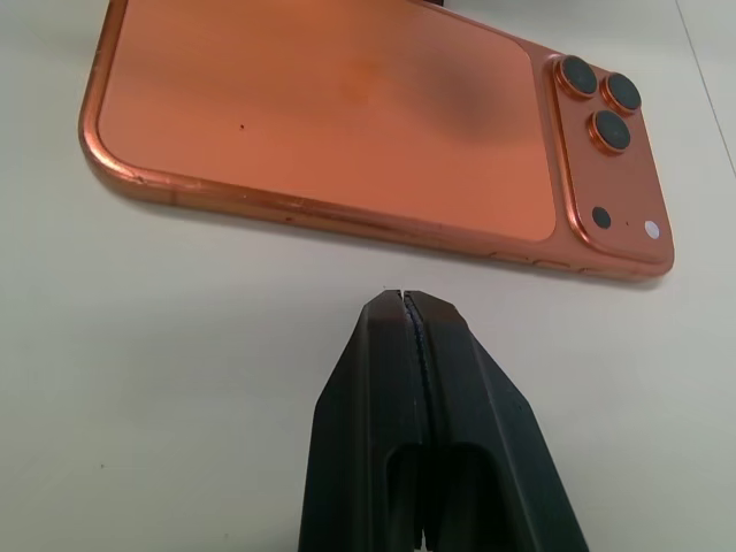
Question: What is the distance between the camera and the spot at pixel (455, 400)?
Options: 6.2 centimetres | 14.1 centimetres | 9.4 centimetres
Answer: 6.2 centimetres

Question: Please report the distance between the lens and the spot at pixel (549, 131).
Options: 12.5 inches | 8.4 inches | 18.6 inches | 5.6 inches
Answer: 5.6 inches

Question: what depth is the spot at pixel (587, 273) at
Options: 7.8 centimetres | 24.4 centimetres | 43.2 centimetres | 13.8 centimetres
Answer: 13.8 centimetres

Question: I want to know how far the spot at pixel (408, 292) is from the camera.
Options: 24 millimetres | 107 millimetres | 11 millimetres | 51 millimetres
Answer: 107 millimetres

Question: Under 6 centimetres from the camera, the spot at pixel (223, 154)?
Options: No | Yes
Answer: No

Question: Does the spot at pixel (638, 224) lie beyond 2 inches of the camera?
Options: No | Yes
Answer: Yes

